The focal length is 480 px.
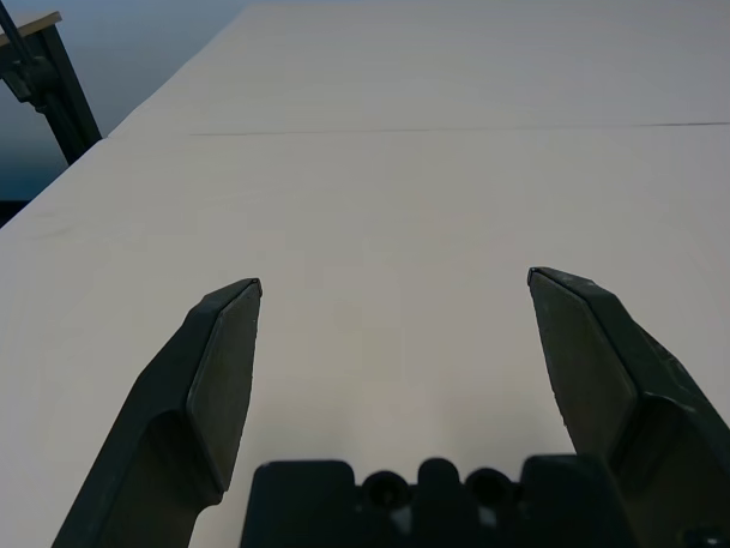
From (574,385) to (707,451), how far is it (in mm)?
33

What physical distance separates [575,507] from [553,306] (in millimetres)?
60

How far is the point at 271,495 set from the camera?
6.4cm

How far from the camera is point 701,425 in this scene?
70mm

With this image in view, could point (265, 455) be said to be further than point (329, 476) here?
Yes

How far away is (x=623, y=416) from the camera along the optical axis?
8.0 cm

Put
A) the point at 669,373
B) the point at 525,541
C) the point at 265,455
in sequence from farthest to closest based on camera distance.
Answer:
the point at 265,455
the point at 669,373
the point at 525,541

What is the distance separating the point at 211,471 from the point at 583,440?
0.072 metres

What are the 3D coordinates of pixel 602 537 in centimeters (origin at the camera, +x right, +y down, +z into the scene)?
(2.8, 3.1, 5.6)

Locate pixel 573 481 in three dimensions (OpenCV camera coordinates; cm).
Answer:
(2.8, 2.8, 6.3)

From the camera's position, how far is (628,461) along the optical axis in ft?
0.273

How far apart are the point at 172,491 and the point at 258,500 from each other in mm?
24

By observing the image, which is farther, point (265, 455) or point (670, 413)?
point (265, 455)

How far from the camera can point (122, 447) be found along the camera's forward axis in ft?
0.228

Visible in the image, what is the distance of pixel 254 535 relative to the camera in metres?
0.059

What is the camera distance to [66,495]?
0.195 m

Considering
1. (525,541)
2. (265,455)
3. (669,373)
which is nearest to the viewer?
(525,541)

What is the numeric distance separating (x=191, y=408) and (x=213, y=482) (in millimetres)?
19

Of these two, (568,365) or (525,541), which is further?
(568,365)

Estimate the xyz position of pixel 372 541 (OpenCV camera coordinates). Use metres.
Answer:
(0.001, 0.032, 0.057)

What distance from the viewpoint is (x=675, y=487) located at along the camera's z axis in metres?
0.073

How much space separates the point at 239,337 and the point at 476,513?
0.217 ft

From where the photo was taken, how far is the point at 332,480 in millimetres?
65
